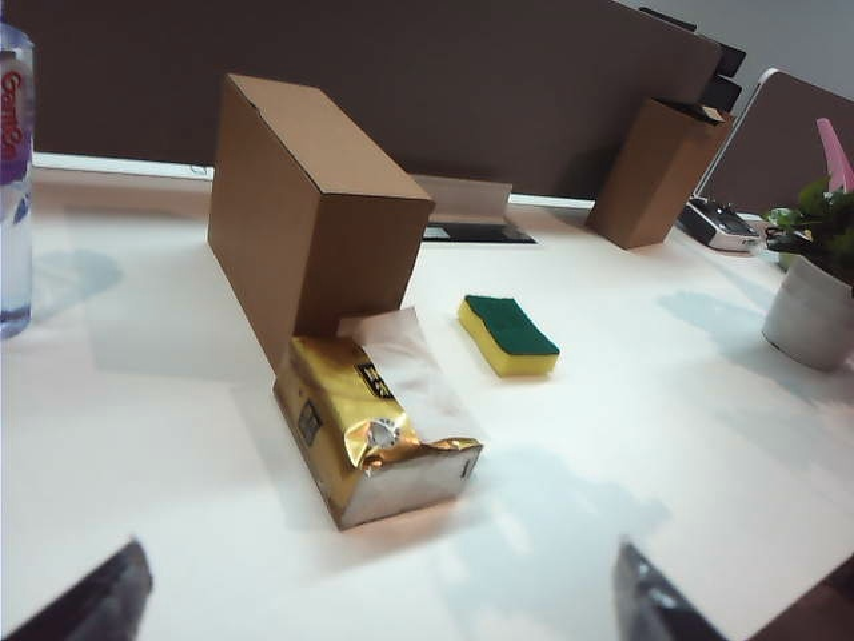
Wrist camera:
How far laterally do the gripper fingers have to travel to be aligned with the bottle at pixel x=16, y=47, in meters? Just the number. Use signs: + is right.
-0.232
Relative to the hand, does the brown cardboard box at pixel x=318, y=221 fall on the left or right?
left
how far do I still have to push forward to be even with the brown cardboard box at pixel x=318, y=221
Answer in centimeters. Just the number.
32.7
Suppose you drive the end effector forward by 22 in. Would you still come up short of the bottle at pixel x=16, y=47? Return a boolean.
False
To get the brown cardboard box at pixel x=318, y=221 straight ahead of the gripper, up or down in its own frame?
down
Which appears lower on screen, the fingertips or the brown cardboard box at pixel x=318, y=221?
The fingertips
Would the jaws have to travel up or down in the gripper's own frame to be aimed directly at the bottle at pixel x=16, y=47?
up
